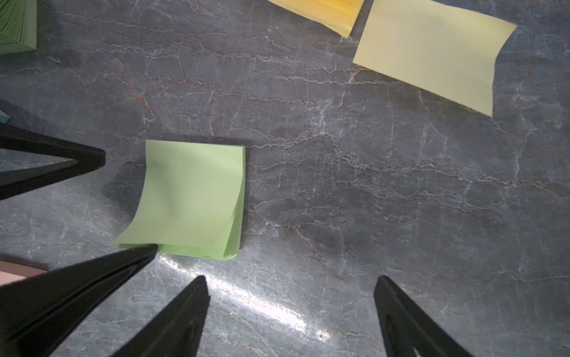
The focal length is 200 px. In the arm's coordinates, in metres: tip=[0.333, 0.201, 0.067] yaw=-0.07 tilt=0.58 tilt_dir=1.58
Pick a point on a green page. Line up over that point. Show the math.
Green page: at (188, 216)
Going straight down, the gripper lands at: (295, 253)
Error right in the picture ≈ -0.081 m
Error up in the picture ≈ 0.025 m
Picture right, in the arm's axes = (cos(yaw), sin(yaw)) = (cos(-0.07), sin(-0.07)) = (0.998, -0.070)
Picture up, in the arm's axes = (-sin(yaw), cos(yaw)) = (0.070, 0.998)
Move = error right * picture right + error up * picture up = -0.081 * (0.998, -0.070) + 0.025 * (0.070, 0.998) = (-0.079, 0.031) m
New position = tip + move = (0.333, 0.201) + (-0.079, 0.031) = (0.254, 0.232) m
Distance to move = sqrt((-0.079)^2 + 0.031^2) = 0.085 m
Already lined up (within 0.02 m)? 0.085 >= 0.02, so no
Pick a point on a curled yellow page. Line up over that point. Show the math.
Curled yellow page: at (430, 43)
Going straight down, the gripper lands at: (295, 253)
Error right in the picture ≈ 0.106 m
Error up in the picture ≈ 0.152 m
Picture right, in the arm's axes = (cos(yaw), sin(yaw)) = (cos(-0.07), sin(-0.07)) = (0.998, -0.070)
Picture up, in the arm's axes = (-sin(yaw), cos(yaw)) = (0.070, 0.998)
Move = error right * picture right + error up * picture up = 0.106 * (0.998, -0.070) + 0.152 * (0.070, 0.998) = (0.116, 0.144) m
New position = tip + move = (0.333, 0.201) + (0.116, 0.144) = (0.449, 0.345) m
Distance to move = sqrt(0.116^2 + 0.144^2) = 0.185 m
Already lined up (within 0.02 m)? 0.185 >= 0.02, so no
